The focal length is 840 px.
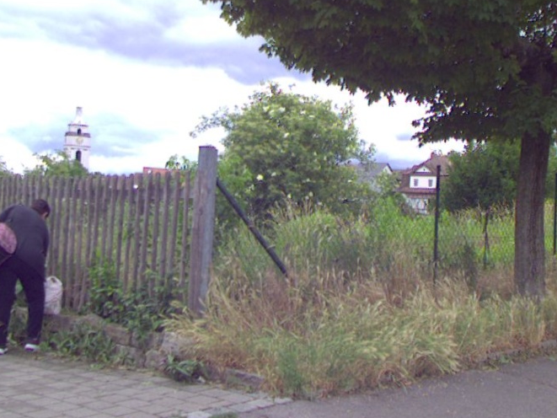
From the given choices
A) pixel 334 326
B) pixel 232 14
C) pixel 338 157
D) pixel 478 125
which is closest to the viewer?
pixel 334 326

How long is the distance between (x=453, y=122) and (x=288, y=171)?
11.2 metres

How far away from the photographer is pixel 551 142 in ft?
29.1

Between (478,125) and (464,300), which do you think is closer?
(464,300)

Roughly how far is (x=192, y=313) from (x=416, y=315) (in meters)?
1.99

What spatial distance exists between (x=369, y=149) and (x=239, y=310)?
50.1 feet

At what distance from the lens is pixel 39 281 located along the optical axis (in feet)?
24.0

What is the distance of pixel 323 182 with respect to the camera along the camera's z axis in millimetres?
21219

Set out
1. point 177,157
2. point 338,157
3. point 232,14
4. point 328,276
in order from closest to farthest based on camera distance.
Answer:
point 328,276 < point 232,14 < point 177,157 < point 338,157

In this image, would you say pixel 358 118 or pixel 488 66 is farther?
pixel 358 118

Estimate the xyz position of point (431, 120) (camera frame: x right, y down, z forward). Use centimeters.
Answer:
(185, -103, 1039)

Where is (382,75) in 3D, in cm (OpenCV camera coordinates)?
(110, -138, 907)

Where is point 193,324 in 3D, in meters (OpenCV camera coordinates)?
(-0.68, 0.87, 6.57)

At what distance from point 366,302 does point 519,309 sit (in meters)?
1.43

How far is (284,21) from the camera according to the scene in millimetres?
8643

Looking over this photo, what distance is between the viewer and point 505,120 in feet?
31.2

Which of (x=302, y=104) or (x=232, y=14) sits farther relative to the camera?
(x=302, y=104)

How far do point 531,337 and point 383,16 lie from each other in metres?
3.14

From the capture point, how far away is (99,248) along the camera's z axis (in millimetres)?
7519

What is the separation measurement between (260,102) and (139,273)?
55.9 ft

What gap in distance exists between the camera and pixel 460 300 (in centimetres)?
835

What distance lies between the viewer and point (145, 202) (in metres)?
7.13

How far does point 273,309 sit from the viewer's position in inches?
284
